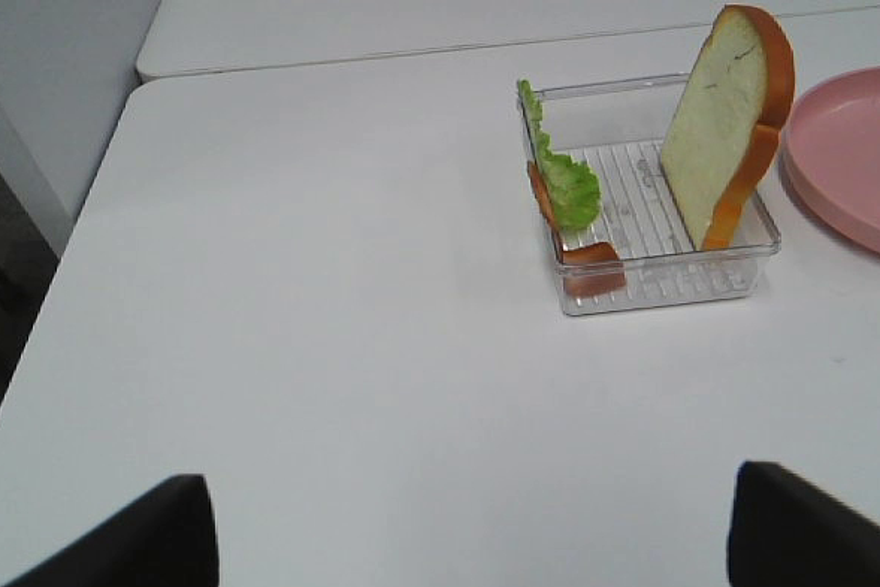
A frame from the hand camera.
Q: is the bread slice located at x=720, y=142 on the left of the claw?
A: no
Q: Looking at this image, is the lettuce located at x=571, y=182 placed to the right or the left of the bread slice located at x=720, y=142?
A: left
